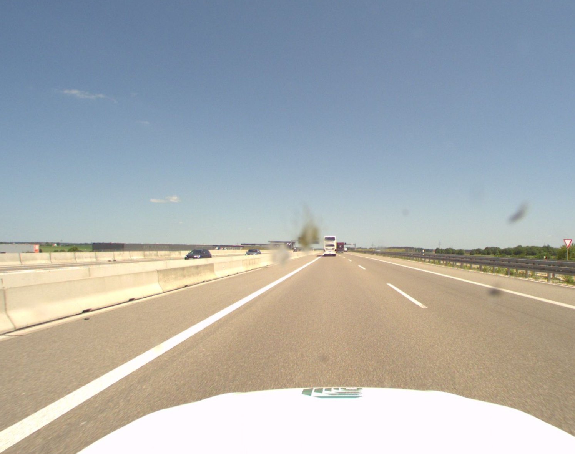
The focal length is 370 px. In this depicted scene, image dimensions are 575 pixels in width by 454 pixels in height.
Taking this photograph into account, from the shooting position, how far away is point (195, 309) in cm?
987

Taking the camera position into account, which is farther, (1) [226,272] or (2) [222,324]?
(1) [226,272]

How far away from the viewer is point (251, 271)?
25.4m

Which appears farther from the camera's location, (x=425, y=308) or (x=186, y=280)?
(x=186, y=280)

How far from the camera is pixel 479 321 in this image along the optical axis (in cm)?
712

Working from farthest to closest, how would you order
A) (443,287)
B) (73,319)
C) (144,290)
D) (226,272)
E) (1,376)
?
(226,272)
(443,287)
(144,290)
(73,319)
(1,376)

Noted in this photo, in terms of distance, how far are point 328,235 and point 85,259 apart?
134ft

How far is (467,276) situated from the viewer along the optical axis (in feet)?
60.0

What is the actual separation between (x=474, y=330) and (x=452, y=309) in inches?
93.7

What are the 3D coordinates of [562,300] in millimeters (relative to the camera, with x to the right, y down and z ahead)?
(7830, 2046, 9734)

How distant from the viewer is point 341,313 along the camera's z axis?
8.37m

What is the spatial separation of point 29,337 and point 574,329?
971 cm

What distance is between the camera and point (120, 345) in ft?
20.4

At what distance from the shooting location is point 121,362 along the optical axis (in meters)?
5.24

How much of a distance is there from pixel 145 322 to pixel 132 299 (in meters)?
4.01

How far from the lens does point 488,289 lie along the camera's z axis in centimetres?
1265

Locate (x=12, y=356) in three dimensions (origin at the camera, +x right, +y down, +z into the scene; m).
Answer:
(-3.94, 1.87, 5.77)

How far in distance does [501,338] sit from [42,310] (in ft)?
29.7

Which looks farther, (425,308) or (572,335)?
(425,308)

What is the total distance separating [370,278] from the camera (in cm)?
1829

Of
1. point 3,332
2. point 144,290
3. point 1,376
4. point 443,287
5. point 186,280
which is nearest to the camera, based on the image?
point 1,376

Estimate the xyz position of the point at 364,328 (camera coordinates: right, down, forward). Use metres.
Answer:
(1.46, 1.89, 6.79)

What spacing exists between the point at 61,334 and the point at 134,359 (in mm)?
2651
